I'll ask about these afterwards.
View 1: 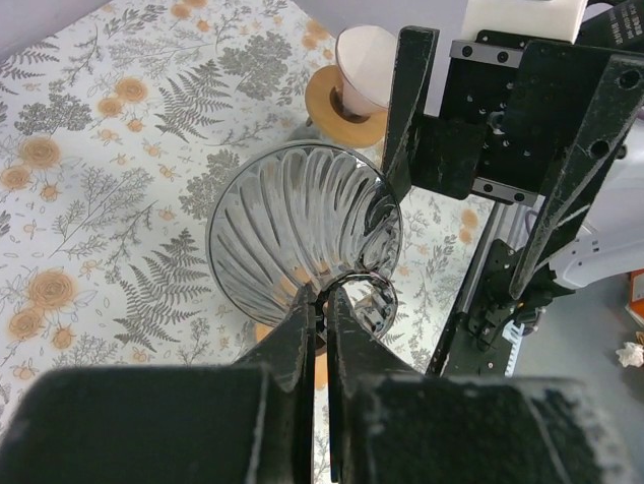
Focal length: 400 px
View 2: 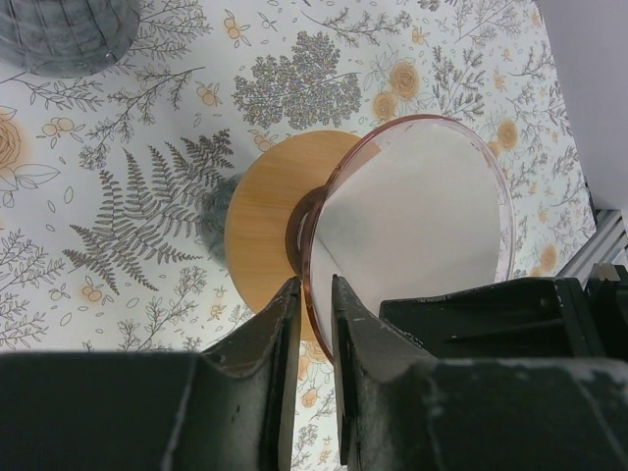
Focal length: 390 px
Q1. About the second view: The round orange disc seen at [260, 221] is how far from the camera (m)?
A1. 0.201

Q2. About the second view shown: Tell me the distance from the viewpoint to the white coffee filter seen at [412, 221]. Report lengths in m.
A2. 0.186

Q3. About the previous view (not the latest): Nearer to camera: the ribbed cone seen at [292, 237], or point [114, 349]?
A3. ribbed cone seen at [292, 237]

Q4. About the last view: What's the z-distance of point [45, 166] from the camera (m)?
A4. 0.266

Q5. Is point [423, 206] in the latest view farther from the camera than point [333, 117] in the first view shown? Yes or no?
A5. no

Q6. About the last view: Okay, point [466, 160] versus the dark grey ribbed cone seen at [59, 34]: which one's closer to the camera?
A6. point [466, 160]

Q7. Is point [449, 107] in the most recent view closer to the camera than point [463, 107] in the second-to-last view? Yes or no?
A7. no

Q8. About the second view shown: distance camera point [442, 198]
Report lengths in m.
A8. 0.183

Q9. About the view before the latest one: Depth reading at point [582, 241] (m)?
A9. 0.542

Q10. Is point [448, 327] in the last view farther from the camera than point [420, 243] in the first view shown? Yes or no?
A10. no

